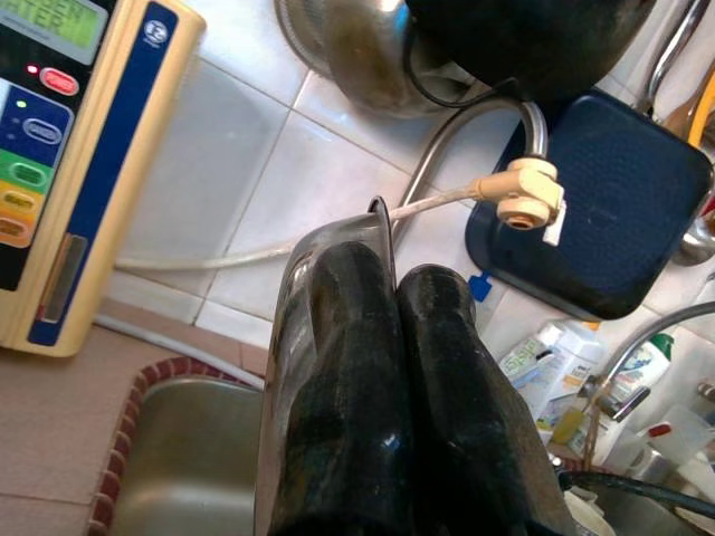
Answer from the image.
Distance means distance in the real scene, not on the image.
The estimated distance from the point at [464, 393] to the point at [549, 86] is four hundred seven millimetres.
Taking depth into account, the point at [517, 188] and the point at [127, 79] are two hundred ninety-nine millimetres apart.
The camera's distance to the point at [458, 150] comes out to five hundred forty-six millimetres.
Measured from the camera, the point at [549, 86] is three hundred ninety-four millimetres away.
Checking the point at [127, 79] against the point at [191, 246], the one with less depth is the point at [127, 79].
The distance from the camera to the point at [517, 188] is three hundred seventy-four millimetres.
